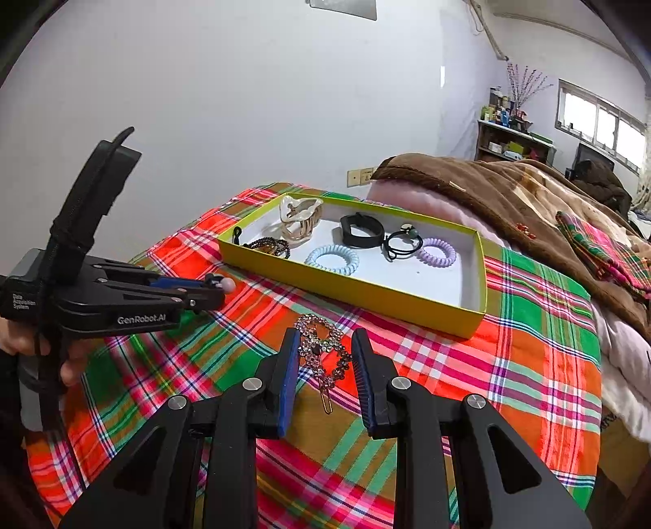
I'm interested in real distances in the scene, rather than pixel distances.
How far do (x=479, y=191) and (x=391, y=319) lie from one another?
1.434 feet

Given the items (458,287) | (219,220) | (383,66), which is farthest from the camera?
(383,66)

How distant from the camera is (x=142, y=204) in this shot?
74.9cm

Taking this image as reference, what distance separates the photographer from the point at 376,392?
0.08m

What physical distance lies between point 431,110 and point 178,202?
156.8cm

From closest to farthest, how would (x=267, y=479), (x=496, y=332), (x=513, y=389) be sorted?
(x=267, y=479) < (x=513, y=389) < (x=496, y=332)

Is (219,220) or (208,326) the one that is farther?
(219,220)

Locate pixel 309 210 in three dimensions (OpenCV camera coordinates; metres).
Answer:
(-0.018, -0.078, 0.303)

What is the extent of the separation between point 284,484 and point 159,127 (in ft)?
3.30

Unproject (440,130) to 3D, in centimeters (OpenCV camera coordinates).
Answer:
(83.1, -101.4, 141.6)

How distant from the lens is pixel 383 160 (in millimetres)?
1299

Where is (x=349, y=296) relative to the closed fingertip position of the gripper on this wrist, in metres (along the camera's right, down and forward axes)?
(0.022, -0.017, 0.087)

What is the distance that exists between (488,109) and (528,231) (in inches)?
81.99

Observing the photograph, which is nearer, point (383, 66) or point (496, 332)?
point (496, 332)

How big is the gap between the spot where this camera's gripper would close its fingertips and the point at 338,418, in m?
0.06

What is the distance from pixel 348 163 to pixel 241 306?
115.3 centimetres

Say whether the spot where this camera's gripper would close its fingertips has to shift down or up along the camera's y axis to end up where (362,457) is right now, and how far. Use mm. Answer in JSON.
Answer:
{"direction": "down", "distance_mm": 77}

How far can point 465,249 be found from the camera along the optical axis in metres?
0.28

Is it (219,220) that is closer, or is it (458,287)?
(458,287)

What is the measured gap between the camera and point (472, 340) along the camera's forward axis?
18.5cm

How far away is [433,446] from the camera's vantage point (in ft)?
0.16

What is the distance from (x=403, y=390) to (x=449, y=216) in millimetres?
450

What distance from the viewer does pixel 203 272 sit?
0.27 meters

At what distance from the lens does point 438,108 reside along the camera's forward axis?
129.9 cm

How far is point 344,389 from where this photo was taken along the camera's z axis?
0.16 meters

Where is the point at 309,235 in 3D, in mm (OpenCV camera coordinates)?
(-17, -47, 310)

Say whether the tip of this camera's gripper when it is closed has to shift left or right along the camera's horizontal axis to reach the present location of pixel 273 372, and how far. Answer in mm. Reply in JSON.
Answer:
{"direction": "left", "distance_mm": 20}
